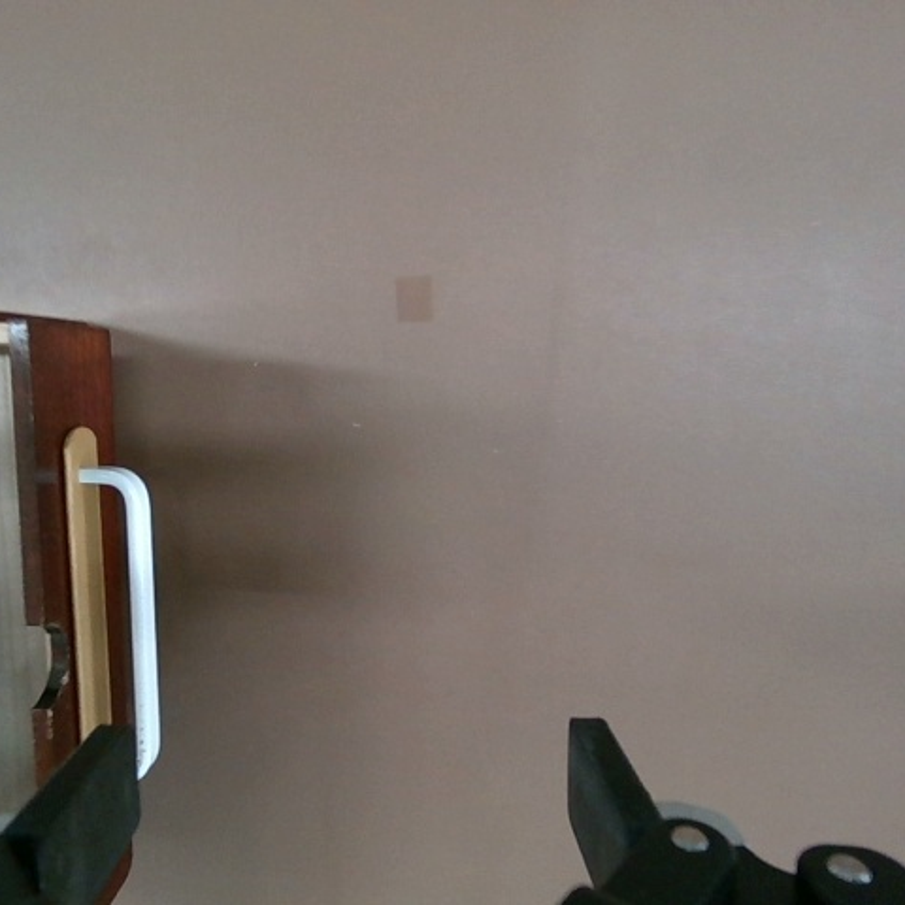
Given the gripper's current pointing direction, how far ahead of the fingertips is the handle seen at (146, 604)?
0.245m.
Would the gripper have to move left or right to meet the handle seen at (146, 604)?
Left.
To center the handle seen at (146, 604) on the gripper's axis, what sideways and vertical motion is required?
0.132m to the left, 0.070m down.
